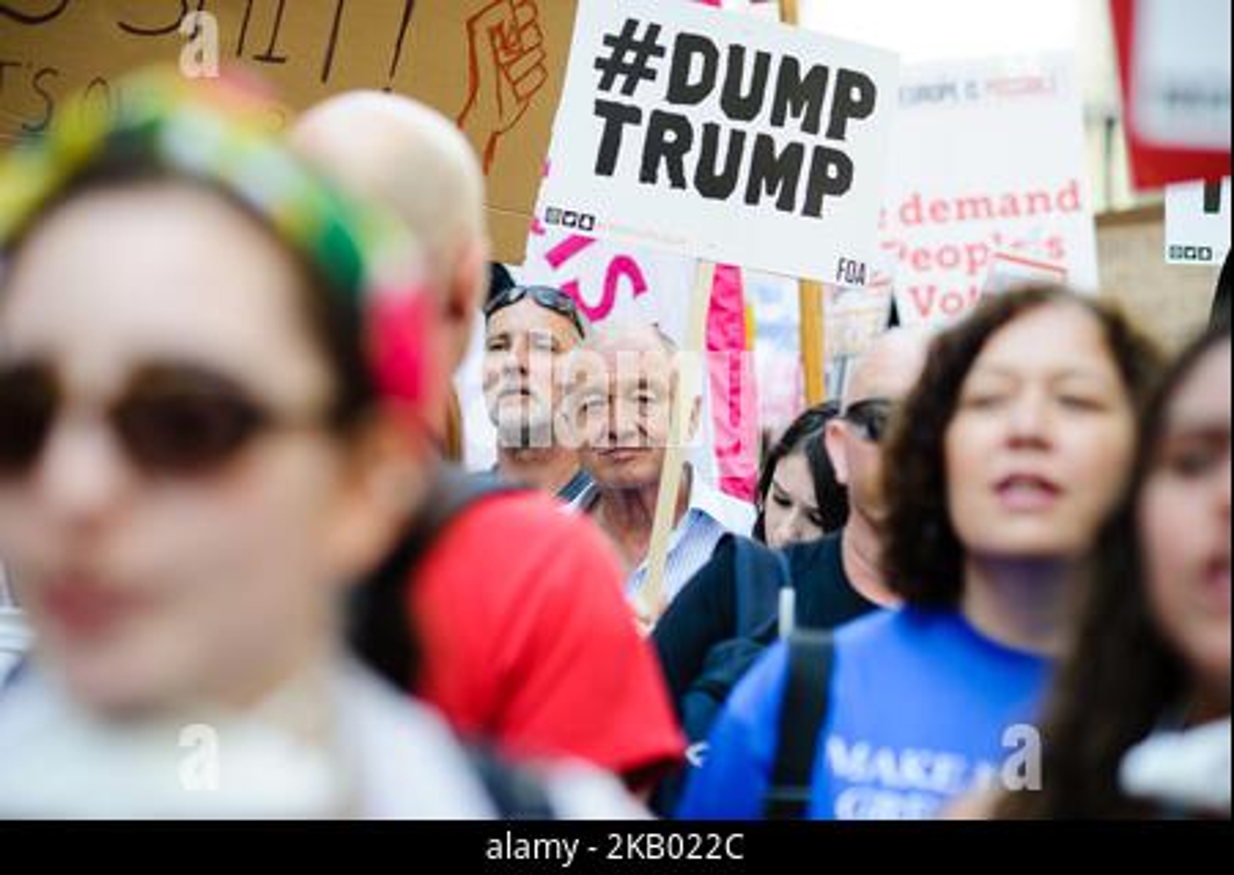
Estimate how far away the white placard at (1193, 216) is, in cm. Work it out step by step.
Endpoints: (1197, 182), (1197, 265)
Actual size ≈ 19.9 cm
Apparent size = 265 − 182 = 83 px
Focal length ≈ 1970 px
Depth = focal length × actual size ÷ apparent size = 1970 × 19.9 ÷ 83 = 472.3 cm
